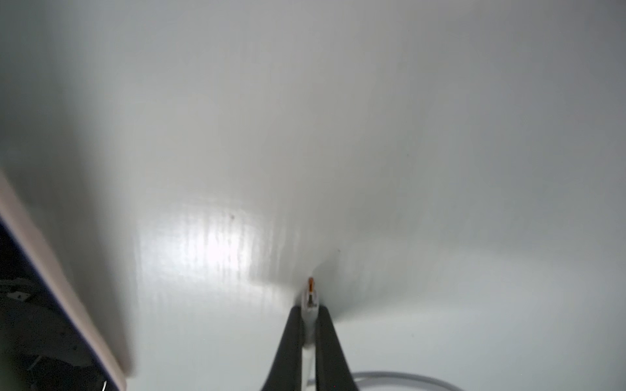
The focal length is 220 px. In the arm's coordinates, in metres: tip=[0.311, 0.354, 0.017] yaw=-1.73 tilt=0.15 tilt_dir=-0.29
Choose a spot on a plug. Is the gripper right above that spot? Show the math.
Plug: pixel (310, 295)
Going straight down, the gripper lands at: (309, 313)
Offset right in the picture: about 0.001 m
Offset up in the picture: about 0.012 m
Picture right, in the arm's axes = (cos(yaw), sin(yaw)) = (cos(-1.73), sin(-1.73)) = (-0.159, -0.987)
Picture up, in the arm's axes = (-sin(yaw), cos(yaw)) = (0.987, -0.159)
Move = offset right * picture right + offset up * picture up = 0.001 * (-0.159, -0.987) + 0.012 * (0.987, -0.159) = (0.012, -0.003) m
Goal = tip + move = (0.311, 0.354) + (0.012, -0.003) = (0.323, 0.351) m
Length of the move = sqrt(0.012^2 + (-0.003)^2) = 0.012 m
Lined up (within 0.02 m)? 0.012 < 0.02, so yes
